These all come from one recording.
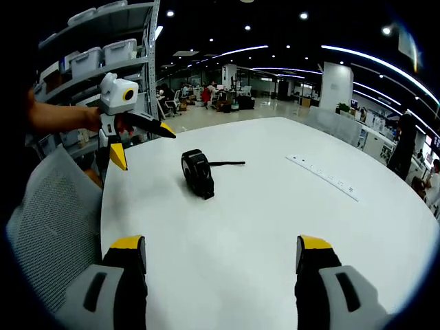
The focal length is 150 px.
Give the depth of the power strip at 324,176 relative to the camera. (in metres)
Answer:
0.38
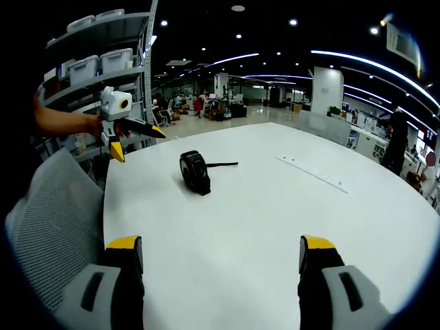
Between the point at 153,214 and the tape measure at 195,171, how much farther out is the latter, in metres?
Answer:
0.05
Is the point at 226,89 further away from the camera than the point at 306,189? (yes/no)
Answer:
yes
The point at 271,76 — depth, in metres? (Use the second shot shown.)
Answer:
5.18
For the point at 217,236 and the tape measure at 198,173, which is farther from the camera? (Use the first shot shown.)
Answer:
tape measure at 198,173
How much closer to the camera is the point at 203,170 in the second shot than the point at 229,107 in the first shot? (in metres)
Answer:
4.23
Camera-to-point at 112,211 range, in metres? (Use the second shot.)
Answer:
0.27
